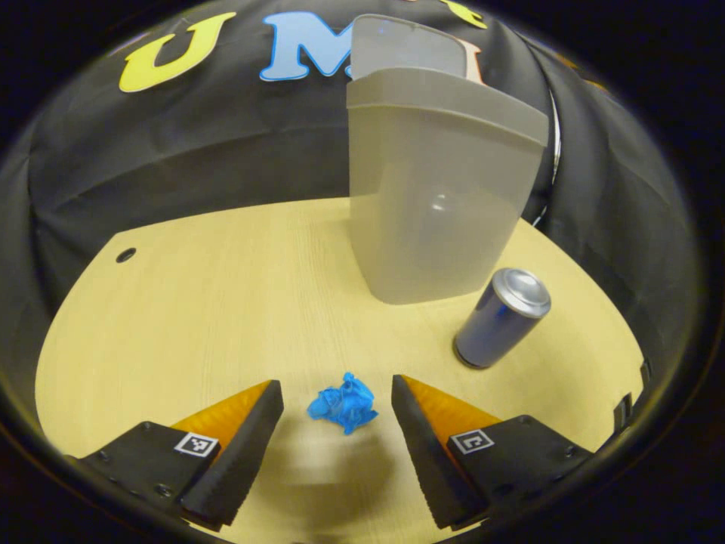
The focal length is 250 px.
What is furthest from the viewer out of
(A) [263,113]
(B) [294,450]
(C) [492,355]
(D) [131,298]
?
(A) [263,113]

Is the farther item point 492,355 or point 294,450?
point 492,355

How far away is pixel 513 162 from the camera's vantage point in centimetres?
19.2

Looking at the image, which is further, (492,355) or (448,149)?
(492,355)

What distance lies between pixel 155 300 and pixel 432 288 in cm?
41.2

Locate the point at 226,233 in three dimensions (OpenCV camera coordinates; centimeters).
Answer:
(-27.7, -9.1, 43.3)

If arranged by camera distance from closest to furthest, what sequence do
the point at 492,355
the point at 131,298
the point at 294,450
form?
1. the point at 294,450
2. the point at 492,355
3. the point at 131,298

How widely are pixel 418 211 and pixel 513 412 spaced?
276 mm

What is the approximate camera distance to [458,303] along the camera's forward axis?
32.9cm

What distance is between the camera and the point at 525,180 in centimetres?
21.3

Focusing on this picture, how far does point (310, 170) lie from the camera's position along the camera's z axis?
0.576m

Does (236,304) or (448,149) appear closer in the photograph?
(448,149)

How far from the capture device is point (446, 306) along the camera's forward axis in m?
0.323

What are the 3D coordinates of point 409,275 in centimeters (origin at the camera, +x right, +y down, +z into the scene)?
(5.6, 0.4, 28.1)

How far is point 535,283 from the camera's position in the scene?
19.3cm

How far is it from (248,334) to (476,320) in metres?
0.256

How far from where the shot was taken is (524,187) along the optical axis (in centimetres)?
22.0

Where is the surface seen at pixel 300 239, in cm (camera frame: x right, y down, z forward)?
(-11.2, -6.7, 42.8)

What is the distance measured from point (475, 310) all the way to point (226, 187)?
0.633 meters

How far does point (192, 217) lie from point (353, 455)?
0.659m

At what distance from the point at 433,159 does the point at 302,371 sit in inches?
10.46

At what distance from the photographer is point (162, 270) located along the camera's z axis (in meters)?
0.326

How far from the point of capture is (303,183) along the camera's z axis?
59.4 centimetres
